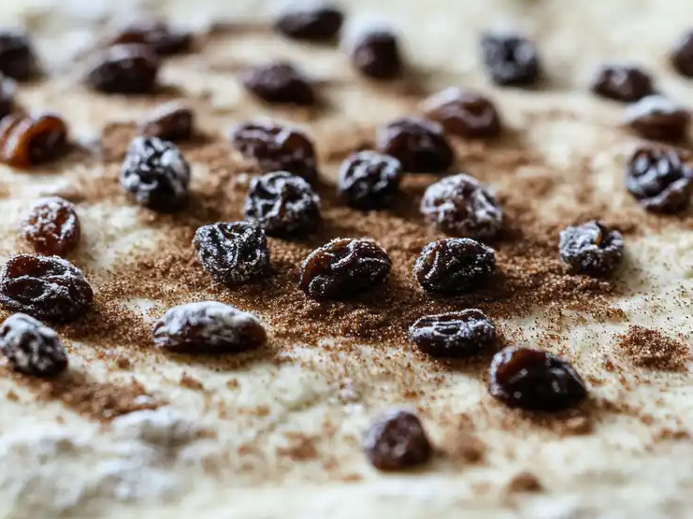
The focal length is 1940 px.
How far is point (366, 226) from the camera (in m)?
0.27
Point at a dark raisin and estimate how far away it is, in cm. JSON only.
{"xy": [208, 328], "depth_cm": 24.4}
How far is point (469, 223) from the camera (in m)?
0.27
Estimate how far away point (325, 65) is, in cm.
31.3
